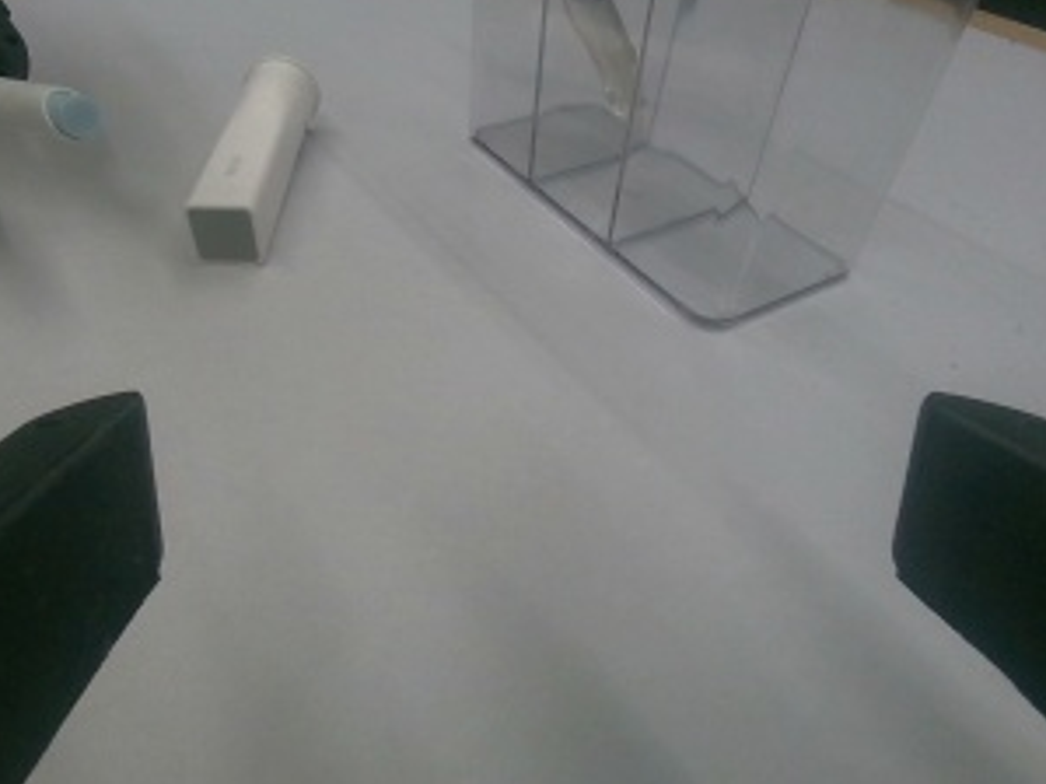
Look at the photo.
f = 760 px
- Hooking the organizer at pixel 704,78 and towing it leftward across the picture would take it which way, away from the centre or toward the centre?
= toward the centre
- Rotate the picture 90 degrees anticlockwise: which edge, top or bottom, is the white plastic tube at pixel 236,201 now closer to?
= bottom
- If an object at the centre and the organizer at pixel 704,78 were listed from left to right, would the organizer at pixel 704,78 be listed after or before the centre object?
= after
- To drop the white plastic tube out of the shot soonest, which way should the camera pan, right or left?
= right
